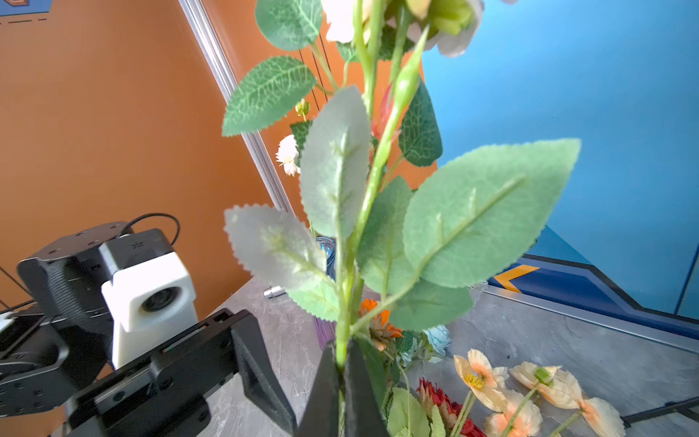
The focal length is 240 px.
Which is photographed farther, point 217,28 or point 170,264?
point 217,28

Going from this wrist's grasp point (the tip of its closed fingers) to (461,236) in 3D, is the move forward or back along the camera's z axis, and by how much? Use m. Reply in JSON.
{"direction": "back", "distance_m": 0.024}

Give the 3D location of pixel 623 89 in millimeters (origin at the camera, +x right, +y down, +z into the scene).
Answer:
(338, -139, 293)

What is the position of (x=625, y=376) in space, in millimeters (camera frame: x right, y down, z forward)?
(398, 213, 343)

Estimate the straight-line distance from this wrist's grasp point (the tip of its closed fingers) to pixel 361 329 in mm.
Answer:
11

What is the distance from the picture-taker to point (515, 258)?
6.8cm

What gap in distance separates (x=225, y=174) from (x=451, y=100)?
27.23 inches

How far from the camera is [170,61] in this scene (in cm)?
67.3

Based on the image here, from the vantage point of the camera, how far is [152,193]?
0.671 meters

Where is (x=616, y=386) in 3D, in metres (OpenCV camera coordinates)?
(0.377, 0.222, 0.337)

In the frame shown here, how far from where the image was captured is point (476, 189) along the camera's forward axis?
0.067 m

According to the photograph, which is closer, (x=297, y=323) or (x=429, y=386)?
(x=429, y=386)

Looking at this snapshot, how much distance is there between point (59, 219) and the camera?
552 mm

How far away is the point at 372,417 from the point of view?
2.39 inches

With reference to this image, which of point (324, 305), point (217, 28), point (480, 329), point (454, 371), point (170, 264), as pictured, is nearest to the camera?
point (324, 305)

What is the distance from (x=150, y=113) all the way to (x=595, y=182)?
948 mm

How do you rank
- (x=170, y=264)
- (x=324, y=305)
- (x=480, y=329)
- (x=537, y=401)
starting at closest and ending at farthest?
(x=324, y=305) < (x=170, y=264) < (x=537, y=401) < (x=480, y=329)

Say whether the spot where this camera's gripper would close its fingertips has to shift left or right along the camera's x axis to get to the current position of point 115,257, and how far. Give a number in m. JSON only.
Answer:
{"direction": "left", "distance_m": 0.129}

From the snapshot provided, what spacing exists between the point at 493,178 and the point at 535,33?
38.8 centimetres

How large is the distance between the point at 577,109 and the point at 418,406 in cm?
44.9

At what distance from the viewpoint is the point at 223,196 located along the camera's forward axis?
2.645ft

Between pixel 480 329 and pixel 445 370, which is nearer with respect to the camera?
pixel 445 370

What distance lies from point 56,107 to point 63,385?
62.4 cm

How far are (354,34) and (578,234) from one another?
1.644 feet

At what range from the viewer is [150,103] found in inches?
25.59

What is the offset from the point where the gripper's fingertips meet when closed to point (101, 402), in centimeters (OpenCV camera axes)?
(-15.0, 5.9, 5.6)

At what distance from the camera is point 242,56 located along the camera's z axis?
70.3 cm
